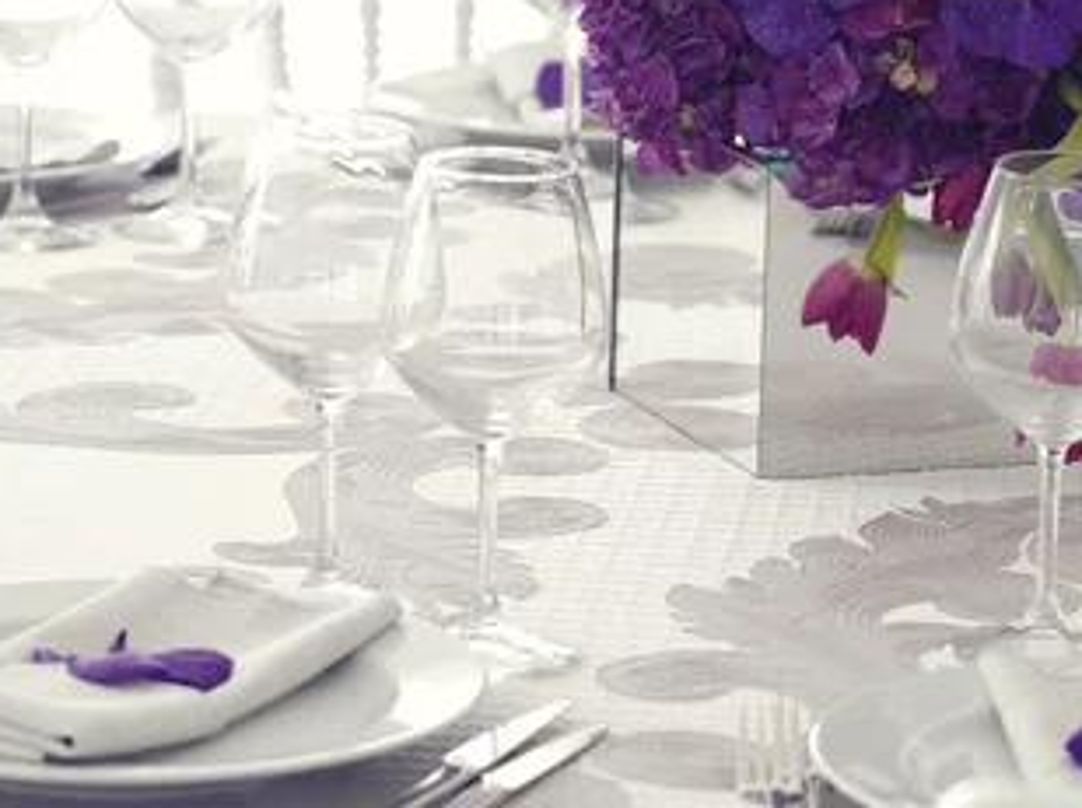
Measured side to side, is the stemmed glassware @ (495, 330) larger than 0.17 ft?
Yep.

